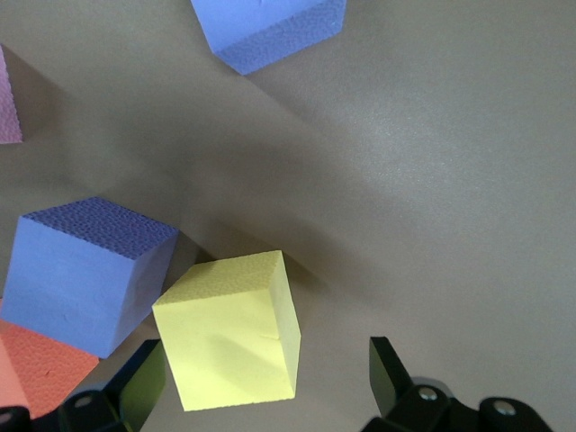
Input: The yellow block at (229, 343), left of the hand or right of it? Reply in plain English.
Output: Hmm, left.
